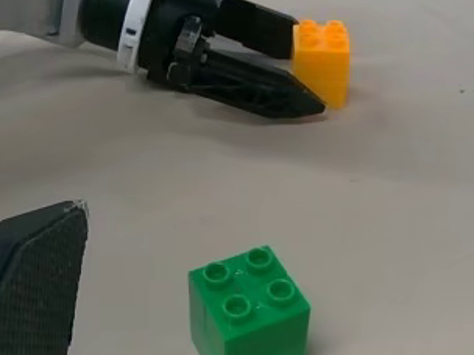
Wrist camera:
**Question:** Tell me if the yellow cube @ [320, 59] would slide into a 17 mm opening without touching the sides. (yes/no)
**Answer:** no

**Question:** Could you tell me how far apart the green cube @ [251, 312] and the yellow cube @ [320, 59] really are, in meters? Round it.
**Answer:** It's about 0.18 m.

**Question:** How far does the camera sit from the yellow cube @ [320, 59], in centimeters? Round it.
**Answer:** The yellow cube @ [320, 59] sits about 33 cm away.

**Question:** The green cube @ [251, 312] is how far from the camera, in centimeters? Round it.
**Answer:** Estimated at 19 cm.

